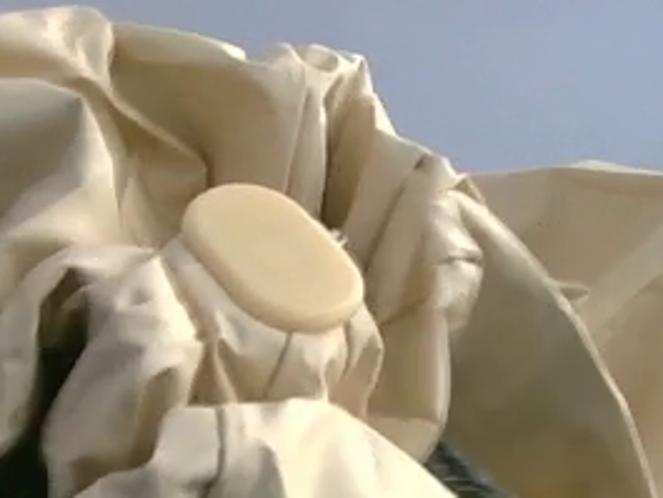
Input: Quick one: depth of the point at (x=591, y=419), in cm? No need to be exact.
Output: The camera is 14cm from the point at (x=591, y=419).
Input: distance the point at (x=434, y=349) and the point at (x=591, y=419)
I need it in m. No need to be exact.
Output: They're about 0.03m apart.
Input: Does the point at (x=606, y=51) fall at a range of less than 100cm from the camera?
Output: Yes.
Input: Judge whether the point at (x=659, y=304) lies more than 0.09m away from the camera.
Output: Yes.
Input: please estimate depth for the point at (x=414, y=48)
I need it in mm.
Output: 743mm, roughly.
